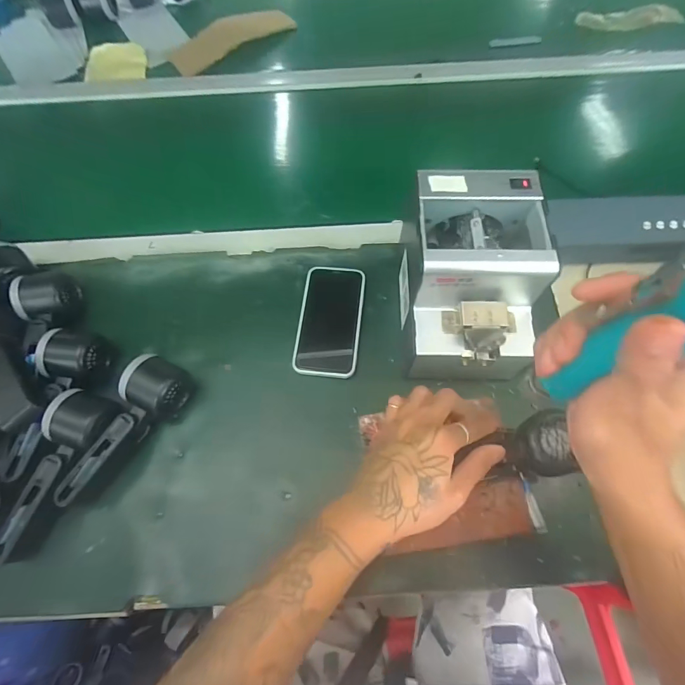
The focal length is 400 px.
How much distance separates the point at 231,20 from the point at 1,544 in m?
0.862

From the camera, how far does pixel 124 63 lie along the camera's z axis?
0.737m

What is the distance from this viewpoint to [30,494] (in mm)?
379

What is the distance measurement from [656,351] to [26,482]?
0.508m

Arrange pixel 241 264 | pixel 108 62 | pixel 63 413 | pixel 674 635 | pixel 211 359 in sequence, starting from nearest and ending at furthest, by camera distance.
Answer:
pixel 674 635 < pixel 63 413 < pixel 211 359 < pixel 241 264 < pixel 108 62

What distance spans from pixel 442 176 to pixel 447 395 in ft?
0.713

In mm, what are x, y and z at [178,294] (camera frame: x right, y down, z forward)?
(-204, -60, 496)

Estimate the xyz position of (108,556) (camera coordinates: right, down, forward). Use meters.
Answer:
(-0.232, 0.212, 0.395)

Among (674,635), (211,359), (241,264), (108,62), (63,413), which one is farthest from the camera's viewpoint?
(108,62)

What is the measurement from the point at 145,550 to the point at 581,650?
1.049 metres

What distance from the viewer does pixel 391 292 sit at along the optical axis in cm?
51.2

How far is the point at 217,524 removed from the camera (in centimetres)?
41.7

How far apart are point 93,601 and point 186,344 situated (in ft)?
0.875

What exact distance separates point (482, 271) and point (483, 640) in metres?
0.435

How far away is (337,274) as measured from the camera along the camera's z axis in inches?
20.29

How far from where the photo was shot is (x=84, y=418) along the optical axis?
0.392 metres

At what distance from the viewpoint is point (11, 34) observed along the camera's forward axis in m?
0.788

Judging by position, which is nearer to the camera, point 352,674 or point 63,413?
point 63,413

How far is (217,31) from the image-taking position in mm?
719

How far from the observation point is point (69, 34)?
0.776m

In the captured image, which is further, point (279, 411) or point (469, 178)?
point (279, 411)

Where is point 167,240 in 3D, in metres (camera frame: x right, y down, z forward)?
(-0.245, -0.143, 0.558)

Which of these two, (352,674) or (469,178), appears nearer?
(469,178)
